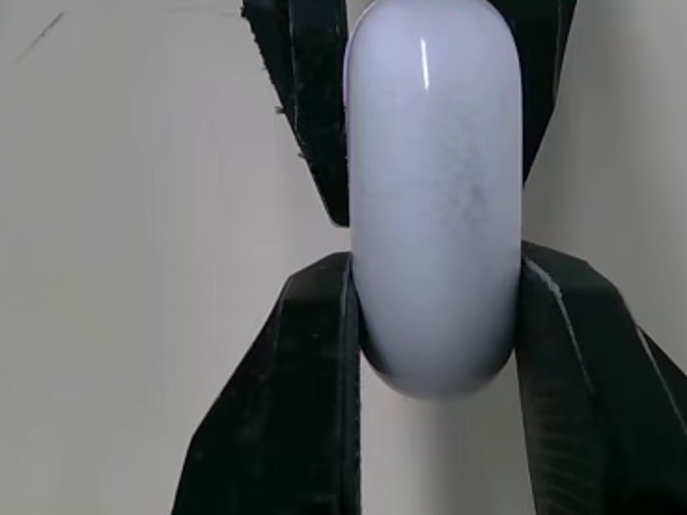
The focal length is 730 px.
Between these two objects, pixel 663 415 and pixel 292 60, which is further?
pixel 292 60

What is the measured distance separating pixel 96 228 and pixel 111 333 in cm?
2.9

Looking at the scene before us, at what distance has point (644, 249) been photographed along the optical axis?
18.8 centimetres

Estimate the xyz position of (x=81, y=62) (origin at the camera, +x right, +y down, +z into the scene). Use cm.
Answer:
(-7.7, -5.7, 21.1)

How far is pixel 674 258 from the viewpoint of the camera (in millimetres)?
187

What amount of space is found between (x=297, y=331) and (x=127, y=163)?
0.479ft

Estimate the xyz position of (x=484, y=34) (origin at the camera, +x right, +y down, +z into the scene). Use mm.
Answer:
(15, -24, 76)

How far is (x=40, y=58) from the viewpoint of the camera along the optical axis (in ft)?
0.699

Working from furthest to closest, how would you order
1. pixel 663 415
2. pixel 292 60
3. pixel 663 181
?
pixel 663 181 → pixel 292 60 → pixel 663 415

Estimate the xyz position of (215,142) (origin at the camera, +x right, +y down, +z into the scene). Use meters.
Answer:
(-0.036, -0.032, 0.202)

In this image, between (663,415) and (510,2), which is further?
(510,2)

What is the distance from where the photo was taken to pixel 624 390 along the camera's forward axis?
66 millimetres

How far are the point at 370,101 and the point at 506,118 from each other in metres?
0.015

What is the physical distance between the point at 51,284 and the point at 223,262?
47mm

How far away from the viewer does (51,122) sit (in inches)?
8.20

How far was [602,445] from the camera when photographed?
64 millimetres

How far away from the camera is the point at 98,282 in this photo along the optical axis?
0.197 meters

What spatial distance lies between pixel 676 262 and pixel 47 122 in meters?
0.177

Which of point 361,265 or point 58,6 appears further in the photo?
point 58,6

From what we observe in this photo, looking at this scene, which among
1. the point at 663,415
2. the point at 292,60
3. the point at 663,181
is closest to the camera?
the point at 663,415

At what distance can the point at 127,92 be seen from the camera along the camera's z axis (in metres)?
0.208

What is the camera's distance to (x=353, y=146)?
8.1cm
